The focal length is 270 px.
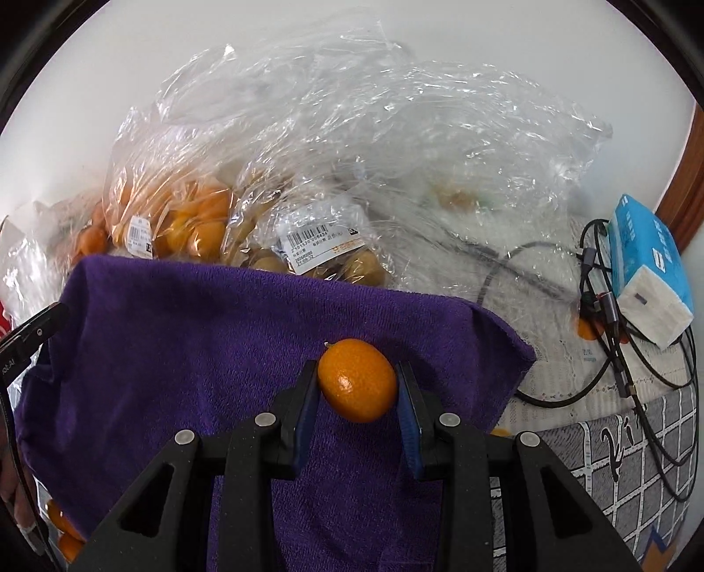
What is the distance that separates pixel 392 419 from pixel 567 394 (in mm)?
115

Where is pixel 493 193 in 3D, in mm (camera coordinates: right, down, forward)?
(99, -77, 169)

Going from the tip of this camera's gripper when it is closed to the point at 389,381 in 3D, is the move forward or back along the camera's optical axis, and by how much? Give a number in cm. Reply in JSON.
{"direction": "back", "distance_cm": 2.7}

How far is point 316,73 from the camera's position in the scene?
15.0cm

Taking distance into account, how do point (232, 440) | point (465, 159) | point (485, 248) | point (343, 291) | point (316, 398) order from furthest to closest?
point (485, 248), point (465, 159), point (343, 291), point (316, 398), point (232, 440)

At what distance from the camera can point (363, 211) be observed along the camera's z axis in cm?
15.2

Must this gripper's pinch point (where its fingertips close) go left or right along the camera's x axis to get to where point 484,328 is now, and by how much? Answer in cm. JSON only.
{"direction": "right", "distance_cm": 6.5}

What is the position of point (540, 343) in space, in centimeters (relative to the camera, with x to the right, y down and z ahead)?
(11.9, 2.9, 14.6)

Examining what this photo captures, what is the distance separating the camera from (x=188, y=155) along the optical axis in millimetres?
180

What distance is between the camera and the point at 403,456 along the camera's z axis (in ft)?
0.36

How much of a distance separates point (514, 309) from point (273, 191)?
0.585ft

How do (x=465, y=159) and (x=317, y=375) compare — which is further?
(x=465, y=159)

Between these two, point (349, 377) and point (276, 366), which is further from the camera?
point (276, 366)

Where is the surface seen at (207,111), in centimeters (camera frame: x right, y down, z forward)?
(-12.3, -15.3, 15.6)

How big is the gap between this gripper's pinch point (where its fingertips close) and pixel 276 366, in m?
0.05

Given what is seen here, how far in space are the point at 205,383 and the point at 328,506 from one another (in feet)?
0.32

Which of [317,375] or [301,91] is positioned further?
[301,91]

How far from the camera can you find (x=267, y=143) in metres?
0.17

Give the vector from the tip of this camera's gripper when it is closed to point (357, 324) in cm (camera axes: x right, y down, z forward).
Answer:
(-0.1, -2.4, 0.2)

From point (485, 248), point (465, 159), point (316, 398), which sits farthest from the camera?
point (485, 248)

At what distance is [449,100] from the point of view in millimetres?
124

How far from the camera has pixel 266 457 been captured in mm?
62

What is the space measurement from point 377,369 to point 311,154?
146mm

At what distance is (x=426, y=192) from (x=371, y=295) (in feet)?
0.29

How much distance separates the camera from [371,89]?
14.3cm

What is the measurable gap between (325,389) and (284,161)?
0.16m

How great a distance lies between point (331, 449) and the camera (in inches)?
4.63
